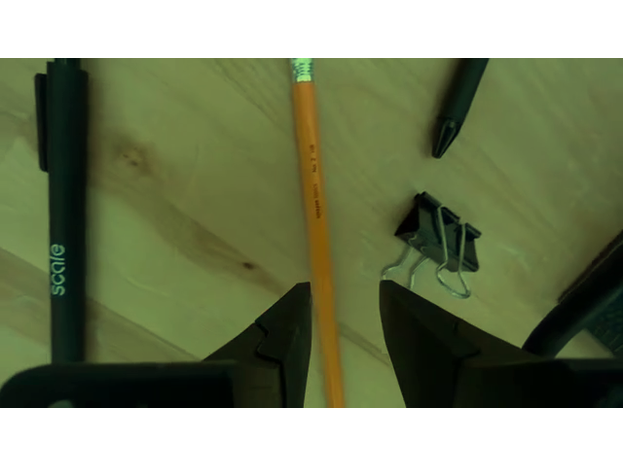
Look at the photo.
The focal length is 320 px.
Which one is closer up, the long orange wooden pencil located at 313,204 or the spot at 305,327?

The spot at 305,327

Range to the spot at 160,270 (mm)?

119 mm

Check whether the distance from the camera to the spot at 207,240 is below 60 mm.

No

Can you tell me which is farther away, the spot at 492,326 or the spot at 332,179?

The spot at 492,326

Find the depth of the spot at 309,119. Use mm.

111 mm

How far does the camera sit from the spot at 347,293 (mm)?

134 mm

